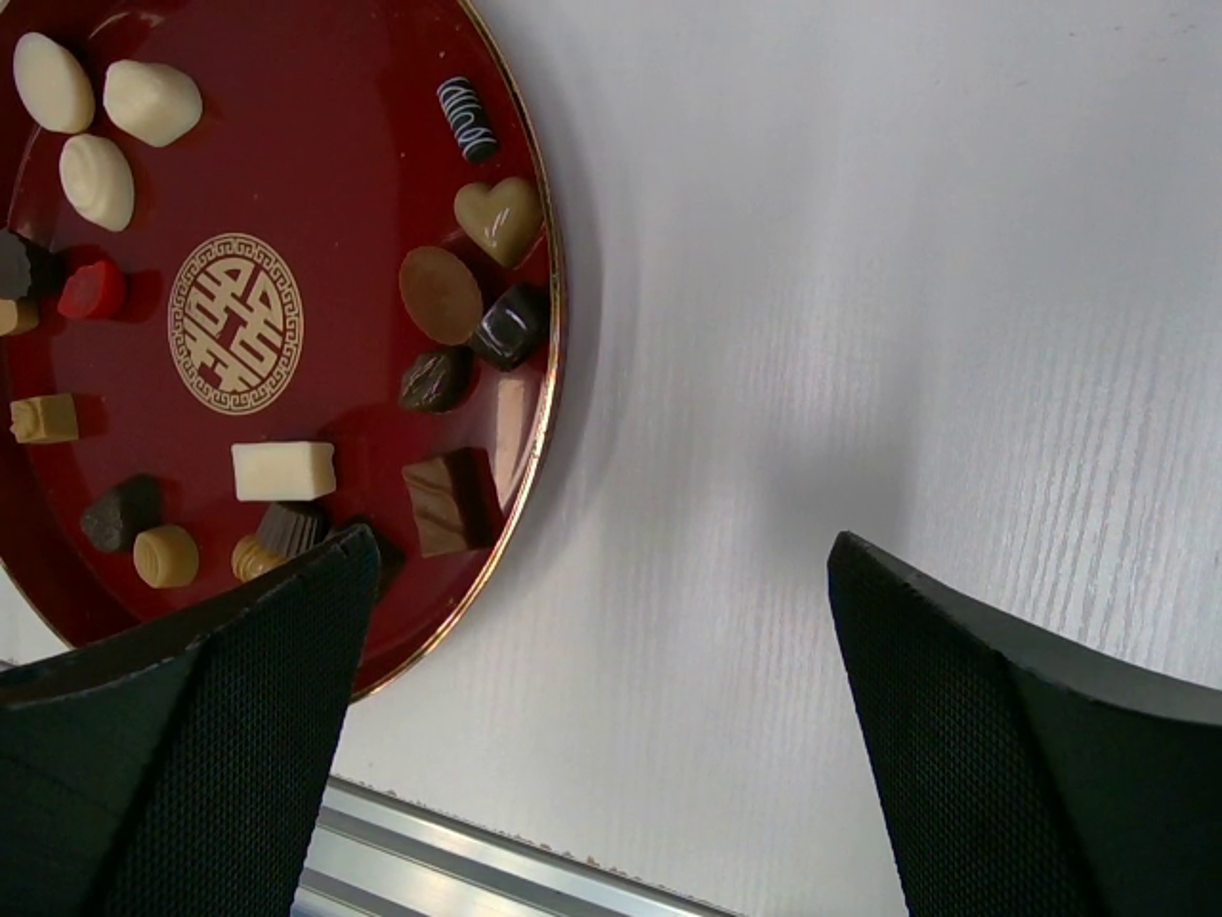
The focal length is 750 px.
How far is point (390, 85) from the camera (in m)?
0.256
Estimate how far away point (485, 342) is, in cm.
22.7
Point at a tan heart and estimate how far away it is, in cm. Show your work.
Location: (503, 218)
Opposite edges: (471, 183), (533, 240)
Size in pixels = √((533 − 471)² + (240 − 183)²) = 84 px
True size ≈ 2.7 cm
Depth = focal length × true size / size in pixels = 750 × 2.7 / 84 = 24.1 cm
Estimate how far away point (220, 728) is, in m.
0.091
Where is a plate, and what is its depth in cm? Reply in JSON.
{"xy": [319, 167], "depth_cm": 27.0}
